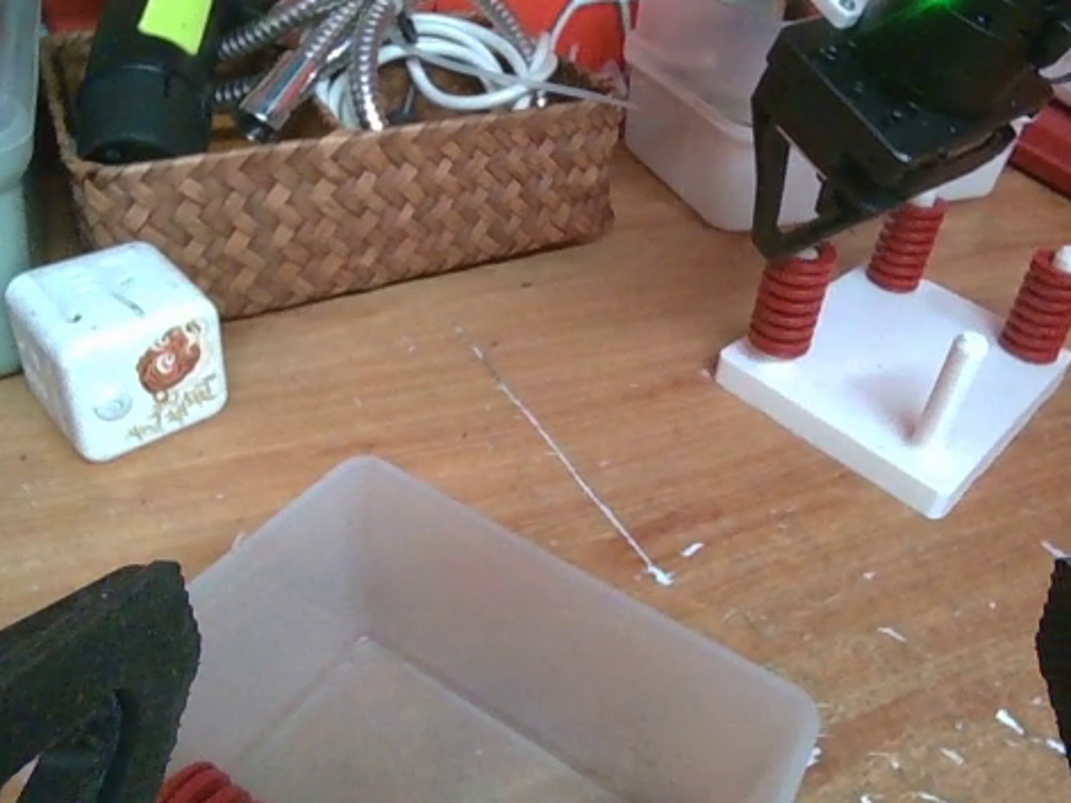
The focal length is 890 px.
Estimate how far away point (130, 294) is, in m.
0.326
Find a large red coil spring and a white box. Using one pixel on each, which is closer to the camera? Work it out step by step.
Large red coil spring: at (201, 795), depth ≈ 21.3 cm
White box: at (117, 333), depth ≈ 31.0 cm
Depths: 21.3 < 31.0
Closer to the camera: large red coil spring
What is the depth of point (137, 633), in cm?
8.5
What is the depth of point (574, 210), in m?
0.480
